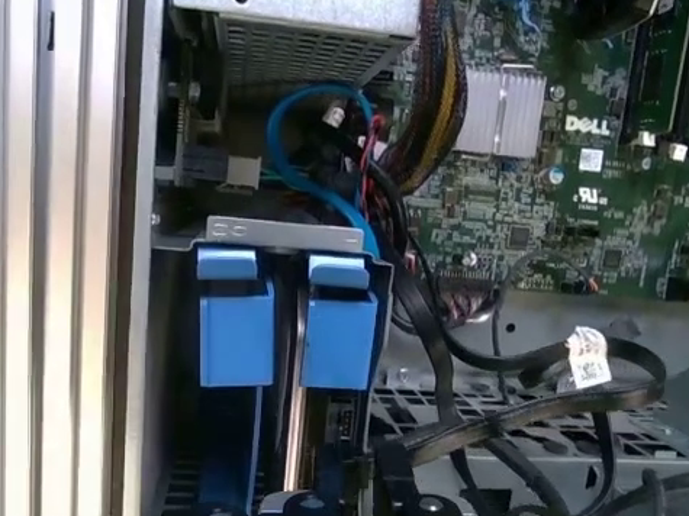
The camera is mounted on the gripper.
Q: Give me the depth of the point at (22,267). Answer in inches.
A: 11.6 inches or so.
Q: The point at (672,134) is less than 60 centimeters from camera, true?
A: Yep.
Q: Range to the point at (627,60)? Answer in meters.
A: It's about 0.315 meters away.
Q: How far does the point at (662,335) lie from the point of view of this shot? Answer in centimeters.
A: Somewhere near 35.1 centimeters.
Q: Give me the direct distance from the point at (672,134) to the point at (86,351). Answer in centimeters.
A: The distance is about 33.5 centimeters.
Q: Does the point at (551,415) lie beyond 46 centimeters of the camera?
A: Nope.
